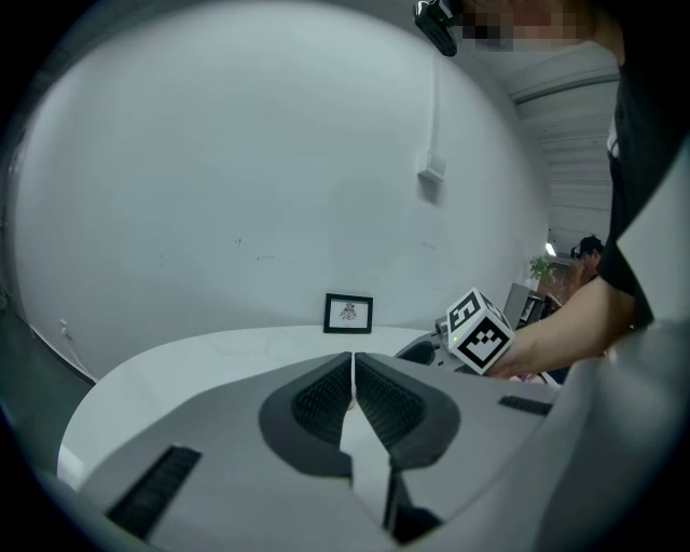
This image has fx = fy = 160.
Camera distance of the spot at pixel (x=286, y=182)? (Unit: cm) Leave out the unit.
37.7
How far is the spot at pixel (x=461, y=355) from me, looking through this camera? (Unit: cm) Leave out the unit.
15.9
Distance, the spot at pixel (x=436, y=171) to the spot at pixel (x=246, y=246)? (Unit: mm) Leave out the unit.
611
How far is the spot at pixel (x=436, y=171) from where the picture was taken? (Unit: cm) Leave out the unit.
43.6
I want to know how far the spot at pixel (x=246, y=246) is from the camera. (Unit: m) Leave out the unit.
0.385
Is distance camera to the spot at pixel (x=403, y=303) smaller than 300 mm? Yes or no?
No.
